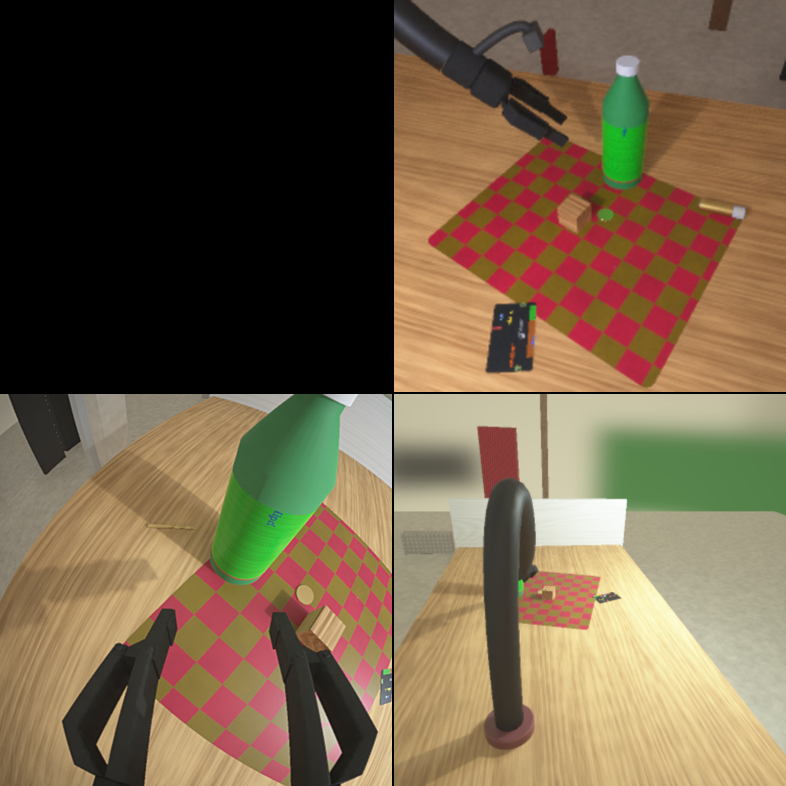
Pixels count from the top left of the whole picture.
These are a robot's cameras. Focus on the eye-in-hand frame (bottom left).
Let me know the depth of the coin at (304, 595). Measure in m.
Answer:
Estimated at 0.224 metres.
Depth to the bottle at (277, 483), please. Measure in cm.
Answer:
Its depth is about 9.3 centimetres.
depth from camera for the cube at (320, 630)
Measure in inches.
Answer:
Its depth is about 7.0 inches.
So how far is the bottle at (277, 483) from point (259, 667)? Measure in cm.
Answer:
It comes to 17.3 centimetres.
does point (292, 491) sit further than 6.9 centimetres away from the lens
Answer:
Yes
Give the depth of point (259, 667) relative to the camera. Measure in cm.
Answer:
It's roughly 19.7 centimetres from the lens.
